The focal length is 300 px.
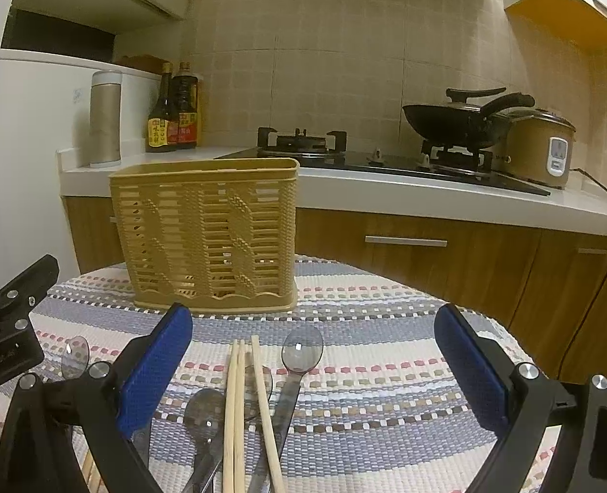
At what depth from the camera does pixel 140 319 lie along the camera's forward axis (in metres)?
0.271

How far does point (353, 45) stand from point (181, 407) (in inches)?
41.27

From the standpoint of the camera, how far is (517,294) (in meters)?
0.504

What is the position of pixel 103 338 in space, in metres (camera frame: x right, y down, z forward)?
(-0.196, 0.093, 0.234)

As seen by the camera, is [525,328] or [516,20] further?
[516,20]

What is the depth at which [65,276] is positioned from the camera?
504mm

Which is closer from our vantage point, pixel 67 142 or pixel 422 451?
pixel 422 451

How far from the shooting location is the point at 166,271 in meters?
0.273

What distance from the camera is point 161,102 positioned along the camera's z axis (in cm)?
72.4

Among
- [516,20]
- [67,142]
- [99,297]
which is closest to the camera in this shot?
[99,297]

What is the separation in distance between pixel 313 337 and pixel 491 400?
211 millimetres

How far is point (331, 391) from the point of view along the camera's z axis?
20.6 centimetres

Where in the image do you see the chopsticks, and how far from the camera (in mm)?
(240,435), 158 mm

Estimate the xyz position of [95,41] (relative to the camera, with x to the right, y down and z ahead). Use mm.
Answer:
(-799, -745, 714)

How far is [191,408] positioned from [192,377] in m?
0.032

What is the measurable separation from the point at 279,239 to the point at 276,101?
0.812 m

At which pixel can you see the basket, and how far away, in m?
(207,245), 0.264 m

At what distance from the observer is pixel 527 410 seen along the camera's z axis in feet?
0.157

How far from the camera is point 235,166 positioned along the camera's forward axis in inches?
11.83
